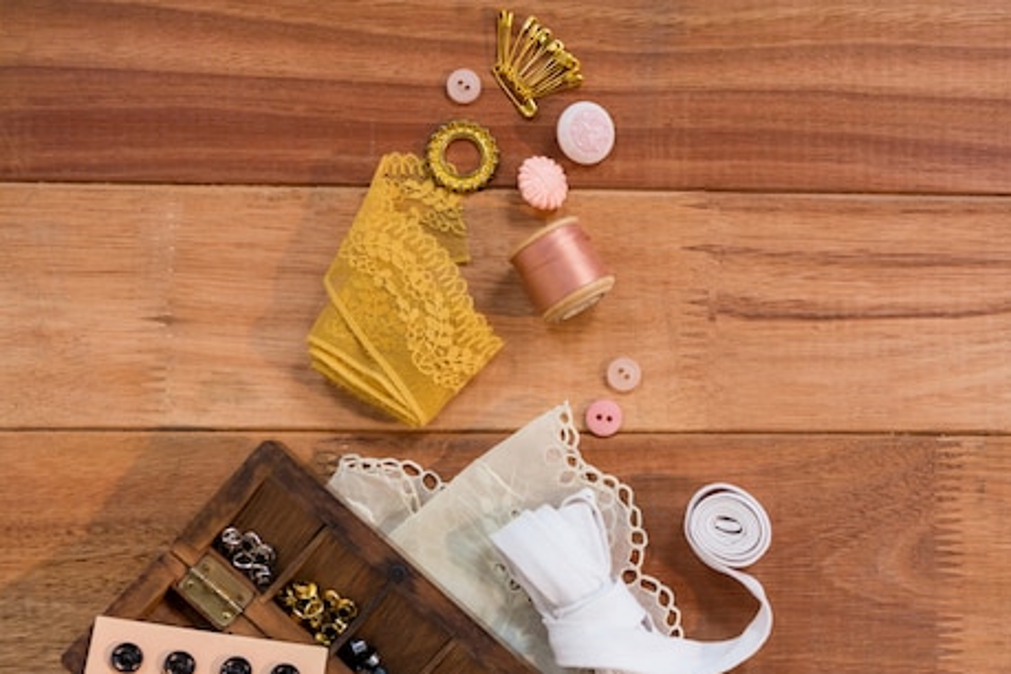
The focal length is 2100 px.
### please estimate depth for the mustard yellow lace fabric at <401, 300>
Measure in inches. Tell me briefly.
The camera is 30.4 in from the mustard yellow lace fabric at <401, 300>.

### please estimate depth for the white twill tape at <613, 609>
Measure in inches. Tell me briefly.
The camera is 29.6 in from the white twill tape at <613, 609>.

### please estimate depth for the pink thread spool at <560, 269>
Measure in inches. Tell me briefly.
The camera is 30.4 in from the pink thread spool at <560, 269>.

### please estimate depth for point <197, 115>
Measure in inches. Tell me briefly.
The camera is 31.6 in from point <197, 115>.

